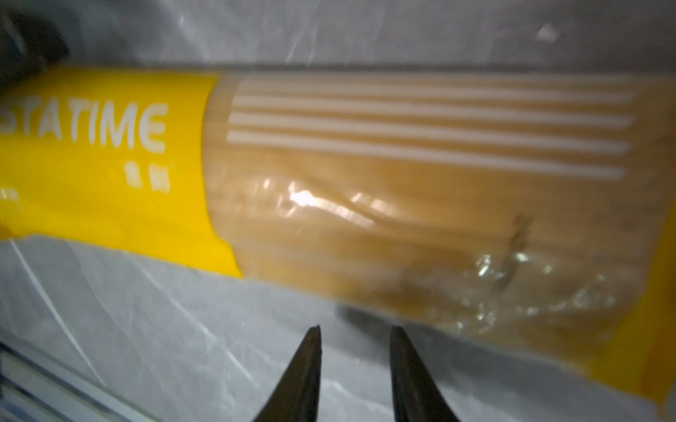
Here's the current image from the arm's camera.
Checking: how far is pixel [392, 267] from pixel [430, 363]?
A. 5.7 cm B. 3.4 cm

A. 5.7 cm

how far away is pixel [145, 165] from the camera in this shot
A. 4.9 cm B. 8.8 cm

B. 8.8 cm

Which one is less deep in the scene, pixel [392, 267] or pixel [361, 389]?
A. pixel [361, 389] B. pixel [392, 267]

B. pixel [392, 267]

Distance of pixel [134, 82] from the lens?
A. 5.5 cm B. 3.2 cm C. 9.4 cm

C. 9.4 cm

